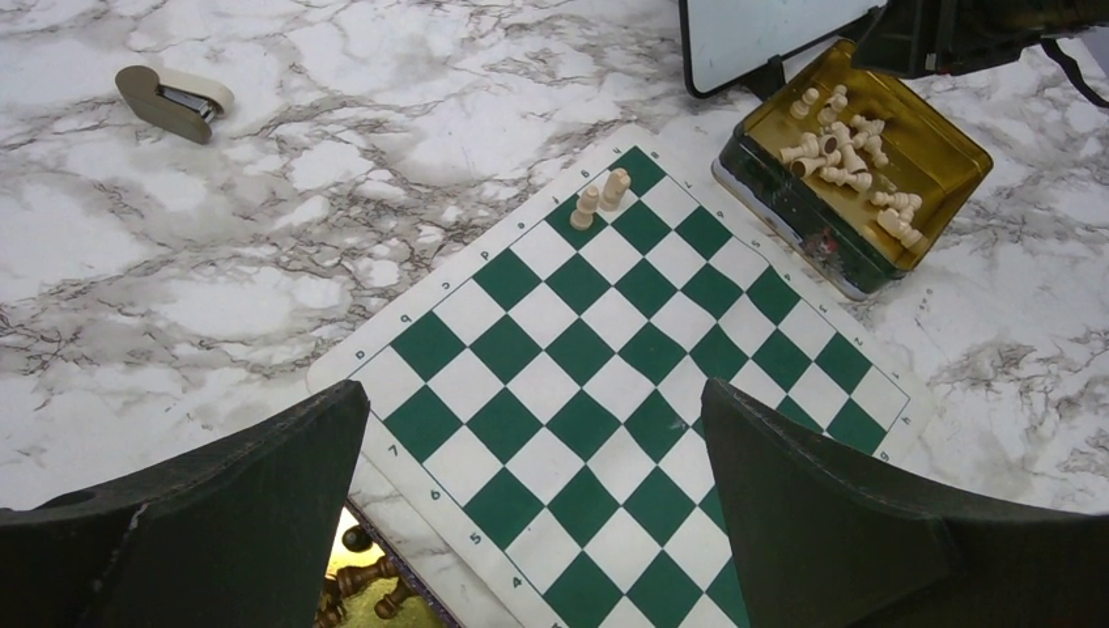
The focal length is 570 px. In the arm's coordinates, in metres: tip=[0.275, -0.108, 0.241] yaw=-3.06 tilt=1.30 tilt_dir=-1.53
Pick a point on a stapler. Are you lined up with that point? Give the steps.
Stapler: at (174, 98)
Going straight down, the gripper lands at: (484, 498)
Gap right in the picture ≈ -0.230 m
Gap up in the picture ≈ 0.257 m
Picture right, in the arm's axes = (cos(yaw), sin(yaw)) = (cos(-3.06), sin(-3.06)) = (-0.997, -0.082)
Picture up, in the arm's axes = (-sin(yaw), cos(yaw)) = (0.082, -0.997)
Move = gap right × picture right + gap up × picture up = -0.230 × (-0.997, -0.082) + 0.257 × (0.082, -0.997) = (0.250, -0.237) m
Target = tip + move = (0.275, -0.108) + (0.250, -0.237) = (0.525, -0.345) m
Length of the move = √(0.250² + (-0.237)²) = 0.344 m
Lined up (within 0.02 m)? 0.344 ≥ 0.02, so no
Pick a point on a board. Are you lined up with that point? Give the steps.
Board: at (532, 365)
Going straight down, the gripper lands at: (484, 498)
Gap right in the picture ≈ 0.028 m
Gap up in the picture ≈ 0.088 m
Picture right, in the arm's axes = (cos(yaw), sin(yaw)) = (cos(-3.06), sin(-3.06)) = (-0.997, -0.082)
Picture up, in the arm's axes = (-sin(yaw), cos(yaw)) = (0.082, -0.997)
Move = gap right × picture right + gap up × picture up = 0.028 × (-0.997, -0.082) + 0.088 × (0.082, -0.997) = (-0.021, -0.090) m
Target = tip + move = (0.275, -0.108) + (-0.021, -0.090) = (0.254, -0.198) m
Length of the move = √((-0.021)² + (-0.090)²) = 0.092 m
Lined up (within 0.02 m)? 0.092 ≥ 0.02, so no
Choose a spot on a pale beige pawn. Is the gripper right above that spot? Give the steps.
Pale beige pawn: at (583, 212)
Going straight down, the gripper lands at: (484, 498)
Gap right in the picture ≈ 0.060 m
Gap up in the picture ≈ 0.199 m
Picture right, in the arm's axes = (cos(yaw), sin(yaw)) = (cos(-3.06), sin(-3.06)) = (-0.997, -0.082)
Picture up, in the arm's axes = (-sin(yaw), cos(yaw)) = (0.082, -0.997)
Move = gap right × picture right + gap up × picture up = 0.060 × (-0.997, -0.082) + 0.199 × (0.082, -0.997) = (-0.044, -0.203) m
Target = tip + move = (0.275, -0.108) + (-0.044, -0.203) = (0.231, -0.311) m
Length of the move = √((-0.044)² + (-0.203)²) = 0.208 m
Lined up (within 0.02 m)? 0.208 ≥ 0.02, so no
